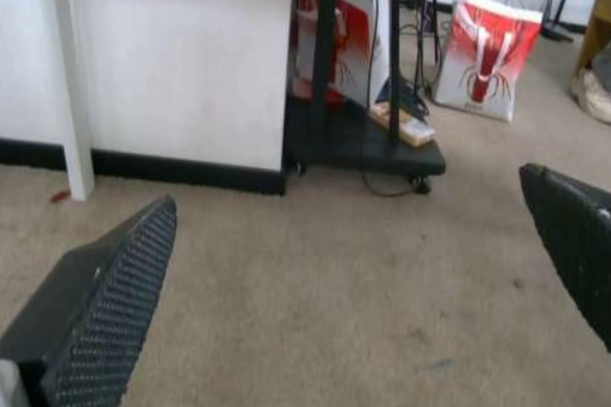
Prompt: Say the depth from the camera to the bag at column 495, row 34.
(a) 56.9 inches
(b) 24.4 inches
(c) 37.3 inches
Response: a

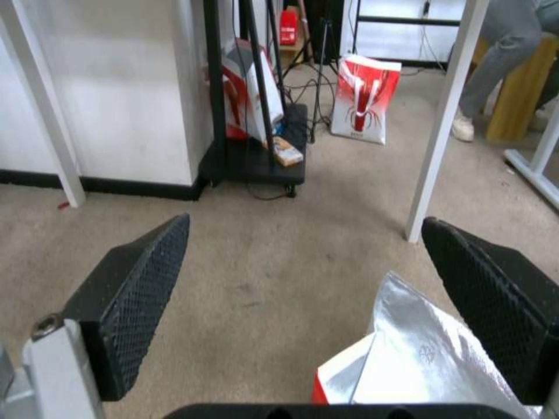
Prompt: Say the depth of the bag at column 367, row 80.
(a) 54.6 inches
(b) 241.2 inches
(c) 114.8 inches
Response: a

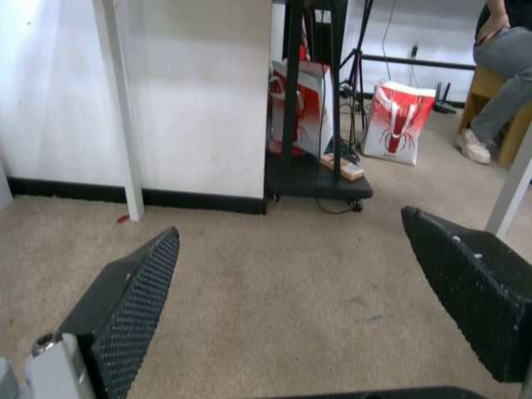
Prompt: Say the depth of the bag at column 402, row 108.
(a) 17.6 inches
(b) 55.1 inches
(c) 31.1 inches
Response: b

